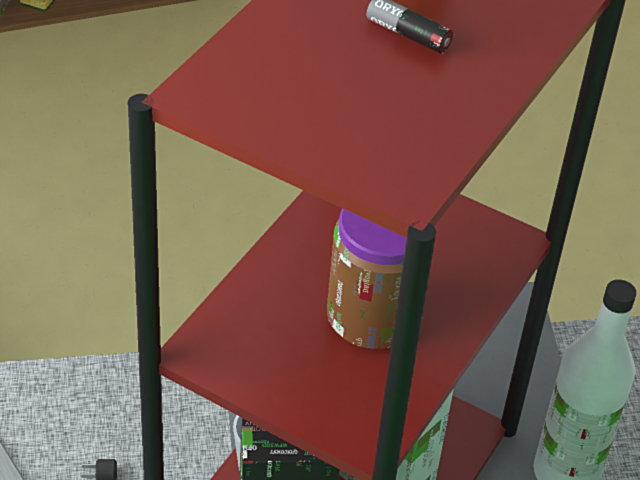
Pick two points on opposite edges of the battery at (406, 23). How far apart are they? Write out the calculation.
True span ~ 7.4 cm
Edge pixels: (369, 5), (449, 43)
Span in the image = sqrt((449 - 369)**2 + (43 - 5)**2) = 89 px
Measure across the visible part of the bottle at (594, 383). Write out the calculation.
True span ~ 7.4 cm
Edge pixels: (558, 373), (628, 393)
Span in the image = sqrt((628 - 558)**2 + (393 - 373)**2) = 73 px
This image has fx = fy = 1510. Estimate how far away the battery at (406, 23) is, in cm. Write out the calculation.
Distance = focal length * true span / span in the image = 1510 * 7.4 / 89 = 125.6 cm
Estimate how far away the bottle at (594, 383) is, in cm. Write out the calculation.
Distance = focal length * true span / span in the image = 1510 * 7.4 / 73 = 153.1 cm
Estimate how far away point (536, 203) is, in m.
3.278
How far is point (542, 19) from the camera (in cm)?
124.5
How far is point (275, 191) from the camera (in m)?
3.256
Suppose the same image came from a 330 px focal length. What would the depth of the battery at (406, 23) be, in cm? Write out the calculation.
Distance = focal length * true span / span in the image = 330 * 7.4 / 89 = 27.4 cm
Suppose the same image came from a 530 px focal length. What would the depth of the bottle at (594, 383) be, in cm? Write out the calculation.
Distance = focal length * true span / span in the image = 530 * 7.4 / 73 = 53.7 cm
